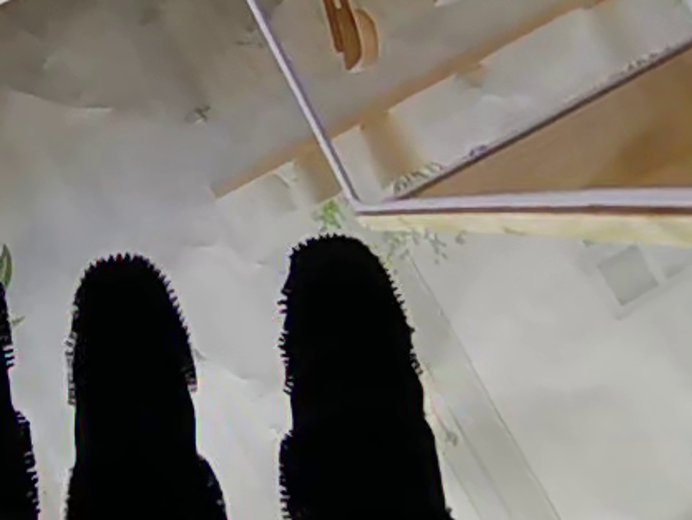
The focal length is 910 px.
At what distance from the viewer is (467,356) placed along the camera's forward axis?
712 mm

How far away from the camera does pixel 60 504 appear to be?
2.076ft

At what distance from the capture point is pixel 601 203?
23.0 centimetres

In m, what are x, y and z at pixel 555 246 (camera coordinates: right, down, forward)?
(0.152, -0.013, 0.731)

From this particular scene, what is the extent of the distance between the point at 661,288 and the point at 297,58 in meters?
0.325

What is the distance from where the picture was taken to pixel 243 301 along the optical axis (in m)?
0.672

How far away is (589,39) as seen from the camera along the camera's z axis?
75.1 cm

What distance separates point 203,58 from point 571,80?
0.946 ft

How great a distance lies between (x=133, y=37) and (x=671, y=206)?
21.06 inches

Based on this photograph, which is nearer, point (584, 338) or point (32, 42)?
point (32, 42)

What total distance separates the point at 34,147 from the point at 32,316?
0.124 m

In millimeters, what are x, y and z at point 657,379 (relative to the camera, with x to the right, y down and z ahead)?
(225, 85, 748)

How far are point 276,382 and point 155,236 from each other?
0.137 metres

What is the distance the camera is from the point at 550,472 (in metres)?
0.723

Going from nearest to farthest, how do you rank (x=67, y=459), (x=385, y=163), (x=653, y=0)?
1. (x=67, y=459)
2. (x=385, y=163)
3. (x=653, y=0)

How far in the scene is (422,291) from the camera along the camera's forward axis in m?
0.706

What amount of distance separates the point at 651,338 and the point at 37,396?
0.458 meters

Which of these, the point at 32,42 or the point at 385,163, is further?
the point at 385,163

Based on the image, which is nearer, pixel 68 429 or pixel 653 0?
pixel 68 429

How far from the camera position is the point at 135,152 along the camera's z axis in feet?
2.161

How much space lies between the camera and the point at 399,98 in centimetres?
70.9

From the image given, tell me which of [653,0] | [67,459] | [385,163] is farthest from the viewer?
[653,0]

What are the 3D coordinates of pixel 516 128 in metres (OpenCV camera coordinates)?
(0.127, -0.103, 0.727)
